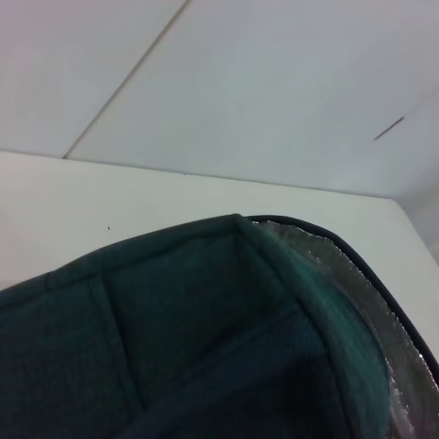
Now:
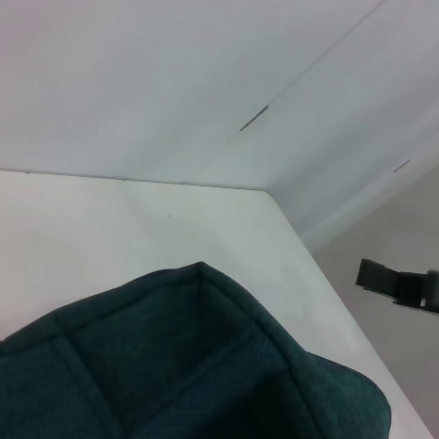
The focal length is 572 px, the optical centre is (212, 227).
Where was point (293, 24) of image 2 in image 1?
[435, 40]
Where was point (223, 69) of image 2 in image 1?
[364, 83]
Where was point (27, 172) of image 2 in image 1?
[185, 173]
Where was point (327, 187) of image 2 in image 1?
out of view
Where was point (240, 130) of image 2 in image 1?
[375, 139]
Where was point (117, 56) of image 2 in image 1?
[271, 74]
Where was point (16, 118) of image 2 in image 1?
[183, 126]
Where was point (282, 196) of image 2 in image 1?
[411, 205]
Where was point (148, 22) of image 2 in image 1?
[301, 43]
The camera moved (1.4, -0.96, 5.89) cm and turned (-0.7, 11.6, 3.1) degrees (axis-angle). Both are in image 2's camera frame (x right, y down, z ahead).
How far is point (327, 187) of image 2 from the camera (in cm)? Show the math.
In image 1: out of view, so can't triangulate
Estimated depth ≈ 108.2 cm
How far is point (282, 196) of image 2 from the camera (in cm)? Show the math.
In image 1: (411, 205)
Lens distortion: small
With the camera's turn undone = (411, 205) rotated by (0.7, -11.6, -3.1) degrees = (287, 192)
Shift in x = 287 - 282 = 5 px, too small to triangulate
Estimated depth ≈ 98.7 cm
